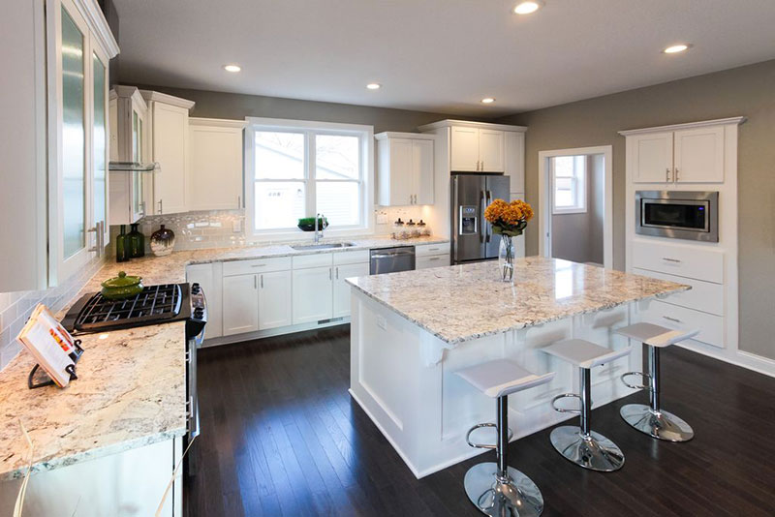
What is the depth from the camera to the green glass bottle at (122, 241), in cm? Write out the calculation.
Edge pixels: (122, 224), (122, 262)
Real span across the view ≈ 32.9 cm
Span in pixels = 262 - 224 = 38 px
Focal length ≈ 430 px
Distance = focal length * real span / span in pixels = 430 * 32.9 / 38 = 372.3 cm
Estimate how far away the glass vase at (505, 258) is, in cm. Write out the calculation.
Edge pixels: (507, 236), (505, 281)
Real span across the view ≈ 31.9 cm
Span in pixels = sqrt((507 - 505)^2 + (281 - 236)^2) = 45 px
Distance = focal length * real span / span in pixels = 430 * 31.9 / 45 = 304.8 cm
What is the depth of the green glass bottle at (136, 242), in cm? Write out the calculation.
Edge pixels: (135, 222), (137, 258)
Real span across the view ≈ 32.5 cm
Span in pixels = sqrt((137 - 135)^2 + (258 - 222)^2) = 36 px
Distance = focal length * real span / span in pixels = 430 * 32.5 / 36 = 388.2 cm
